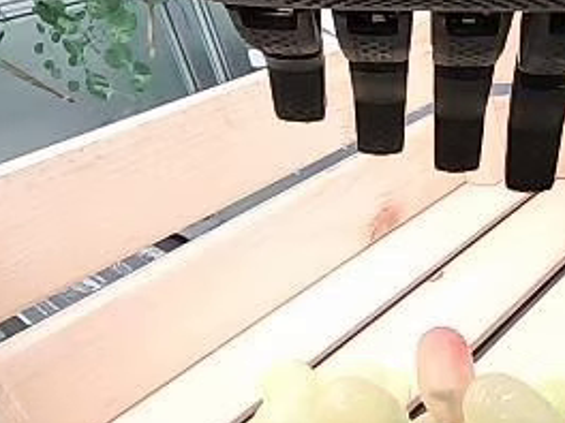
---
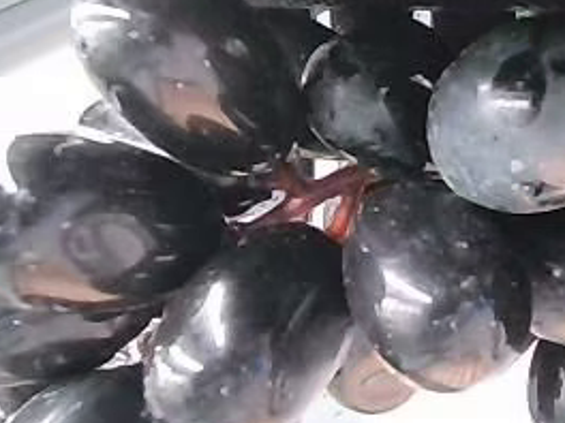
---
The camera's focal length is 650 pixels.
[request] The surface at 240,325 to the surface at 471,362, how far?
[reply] approx. 2.6cm
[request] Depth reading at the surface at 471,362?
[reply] approx. 6.8cm
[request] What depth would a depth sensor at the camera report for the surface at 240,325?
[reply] approx. 7.4cm
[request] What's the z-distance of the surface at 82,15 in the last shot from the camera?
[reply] approx. 7.6cm
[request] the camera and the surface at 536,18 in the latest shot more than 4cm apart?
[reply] yes
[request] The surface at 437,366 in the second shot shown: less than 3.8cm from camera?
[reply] no
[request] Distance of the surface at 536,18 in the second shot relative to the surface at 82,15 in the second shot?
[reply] approx. 4.9cm
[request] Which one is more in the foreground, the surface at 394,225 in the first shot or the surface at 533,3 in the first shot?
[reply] the surface at 533,3 in the first shot
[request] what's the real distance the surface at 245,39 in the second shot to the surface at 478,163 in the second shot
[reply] approx. 3.1cm
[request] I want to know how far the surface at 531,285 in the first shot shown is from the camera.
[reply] approx. 31.5cm
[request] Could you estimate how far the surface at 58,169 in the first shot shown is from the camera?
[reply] approx. 30.8cm
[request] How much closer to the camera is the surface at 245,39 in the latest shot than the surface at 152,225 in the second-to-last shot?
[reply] 25.9cm
